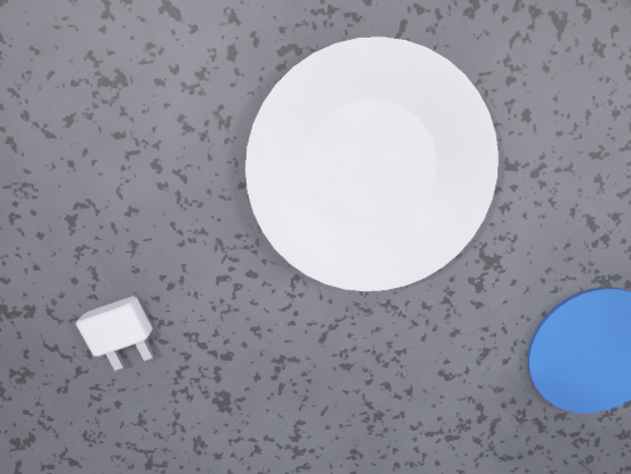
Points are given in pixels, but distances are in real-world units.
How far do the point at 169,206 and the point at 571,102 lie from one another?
10.50 inches

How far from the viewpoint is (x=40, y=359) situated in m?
0.35

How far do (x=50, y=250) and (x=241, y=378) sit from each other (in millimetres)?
157

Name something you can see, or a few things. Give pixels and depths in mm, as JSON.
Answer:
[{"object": "plate", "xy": [371, 163], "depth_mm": 316}, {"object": "coaster", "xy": [596, 350], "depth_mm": 358}, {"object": "charger", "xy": [116, 330], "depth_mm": 328}]

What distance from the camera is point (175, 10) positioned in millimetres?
293

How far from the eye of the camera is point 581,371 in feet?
1.19

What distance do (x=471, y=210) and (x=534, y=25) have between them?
0.12 meters

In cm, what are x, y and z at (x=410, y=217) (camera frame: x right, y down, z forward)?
(6.3, -1.3, 32.7)

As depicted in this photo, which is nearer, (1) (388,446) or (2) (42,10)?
(2) (42,10)

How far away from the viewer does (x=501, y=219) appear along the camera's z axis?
0.33 meters

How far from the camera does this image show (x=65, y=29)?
295 millimetres

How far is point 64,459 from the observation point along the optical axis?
0.38 meters

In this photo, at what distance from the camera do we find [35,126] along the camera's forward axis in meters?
0.31

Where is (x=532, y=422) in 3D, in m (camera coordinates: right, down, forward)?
(0.170, 0.144, 0.379)

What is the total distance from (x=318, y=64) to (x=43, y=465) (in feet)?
1.17

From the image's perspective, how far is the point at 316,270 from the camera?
0.32 metres
